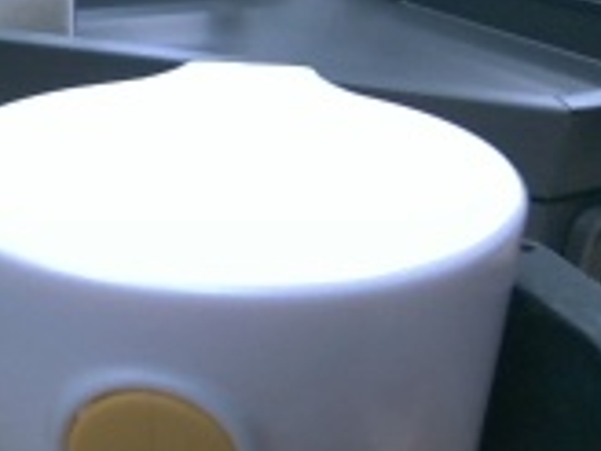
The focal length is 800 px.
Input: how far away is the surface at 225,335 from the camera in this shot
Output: Looks like 2.4 inches.
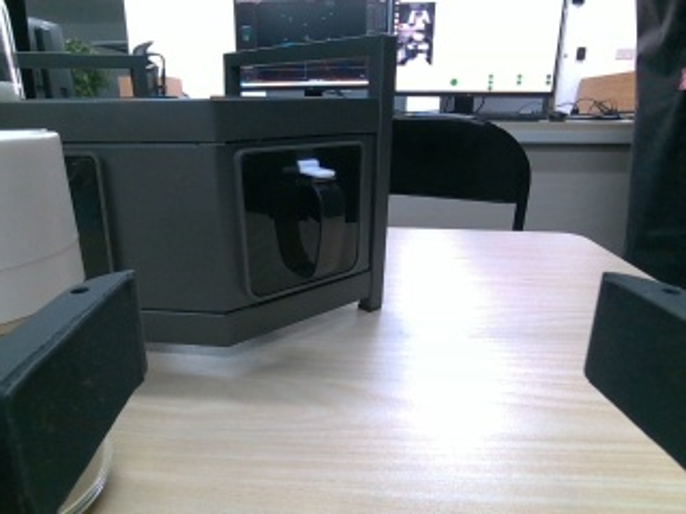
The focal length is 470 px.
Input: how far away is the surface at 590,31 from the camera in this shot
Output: Looks like 135.7 inches.
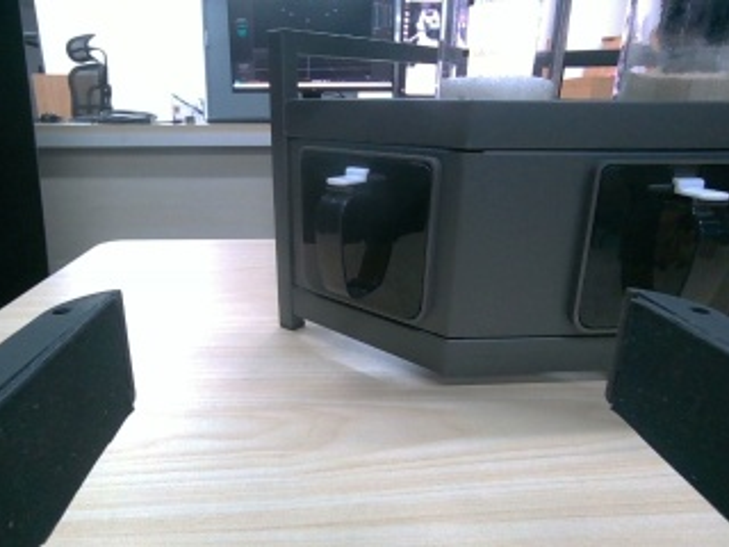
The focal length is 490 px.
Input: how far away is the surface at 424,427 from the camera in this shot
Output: Looks like 9.2 inches.
